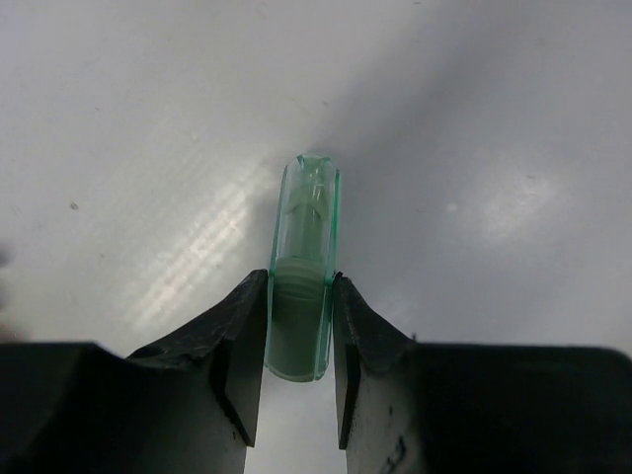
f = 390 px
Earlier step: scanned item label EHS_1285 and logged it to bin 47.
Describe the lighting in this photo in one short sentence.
The lighting is dim and greyish, with soft reflections on the pale surface.
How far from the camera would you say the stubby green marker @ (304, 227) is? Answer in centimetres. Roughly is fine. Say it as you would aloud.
Fourteen centimetres
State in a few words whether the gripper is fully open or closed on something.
Closed on an object
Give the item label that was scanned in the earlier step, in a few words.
EHS_1285
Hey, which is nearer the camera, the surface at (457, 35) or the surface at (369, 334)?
The surface at (369, 334)
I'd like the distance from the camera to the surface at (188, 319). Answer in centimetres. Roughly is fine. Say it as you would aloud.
Sixteen centimetres
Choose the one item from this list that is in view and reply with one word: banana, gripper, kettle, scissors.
Gripper
